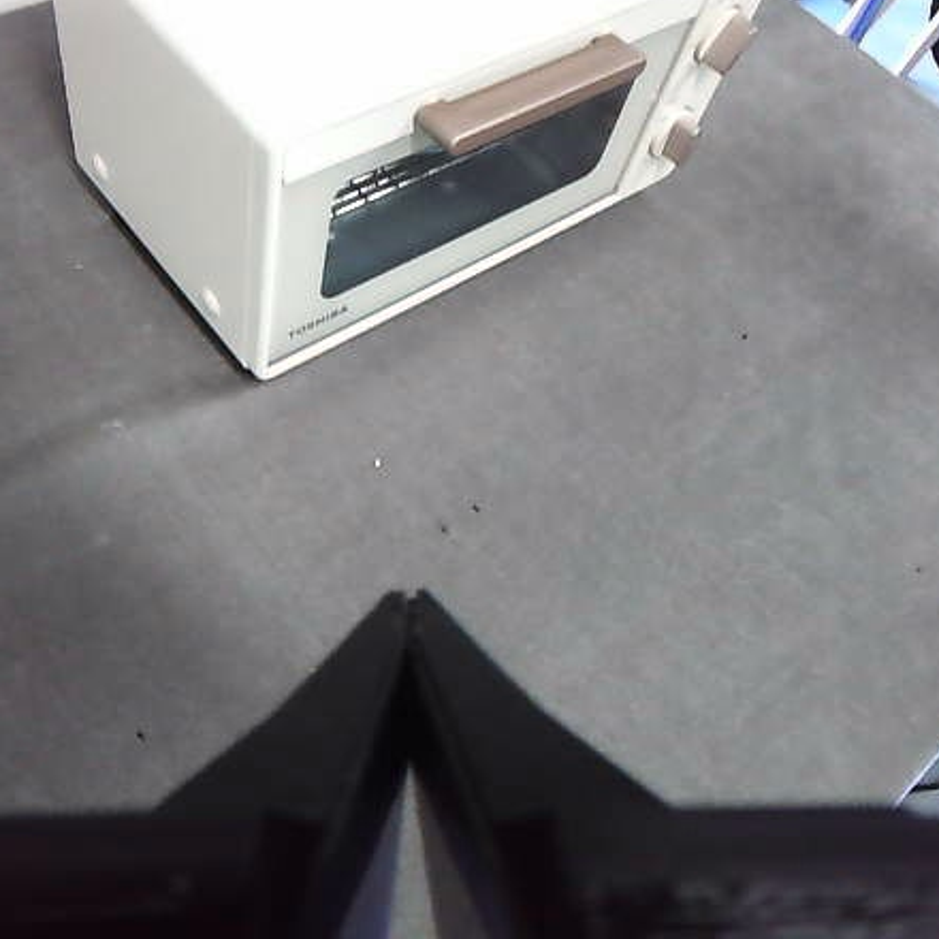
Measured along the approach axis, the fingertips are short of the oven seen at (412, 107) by 0.370 m.
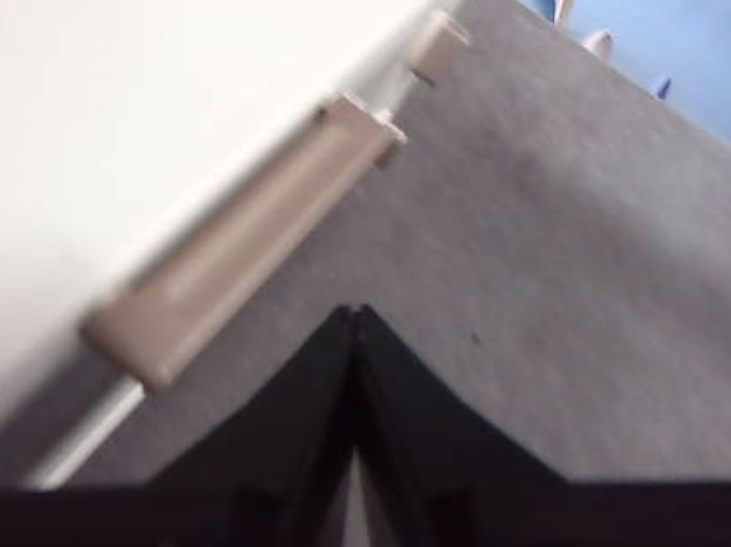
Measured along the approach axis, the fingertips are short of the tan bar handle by 0.123 m.
